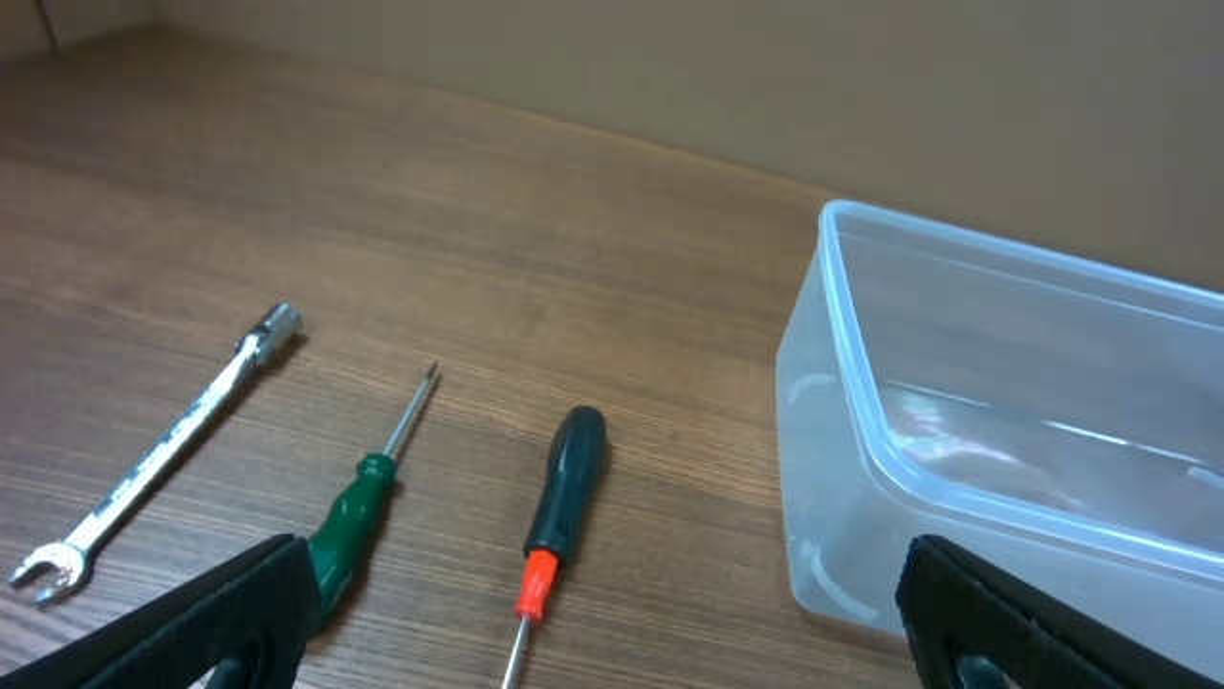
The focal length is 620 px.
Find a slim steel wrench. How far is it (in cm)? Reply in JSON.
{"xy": [65, 555], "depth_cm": 20.5}
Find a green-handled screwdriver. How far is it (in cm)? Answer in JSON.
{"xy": [341, 536], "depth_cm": 22.1}
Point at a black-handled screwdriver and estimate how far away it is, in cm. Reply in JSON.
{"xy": [580, 441], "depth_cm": 26.9}
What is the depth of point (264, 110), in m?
0.487
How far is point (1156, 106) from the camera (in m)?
0.490
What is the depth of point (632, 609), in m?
0.232
